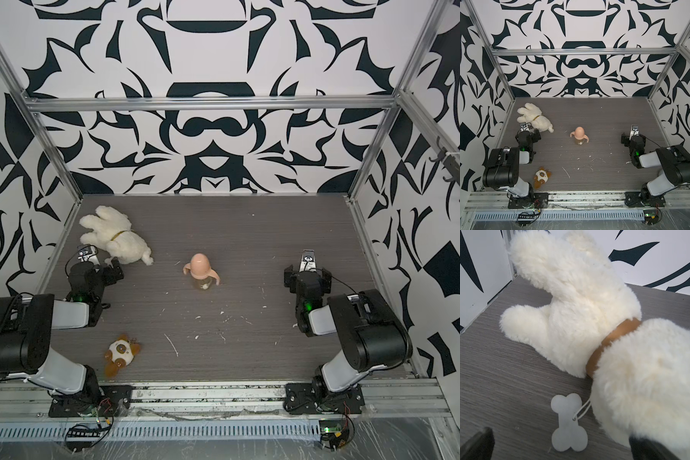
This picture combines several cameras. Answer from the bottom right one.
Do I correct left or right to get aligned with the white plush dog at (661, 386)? Right
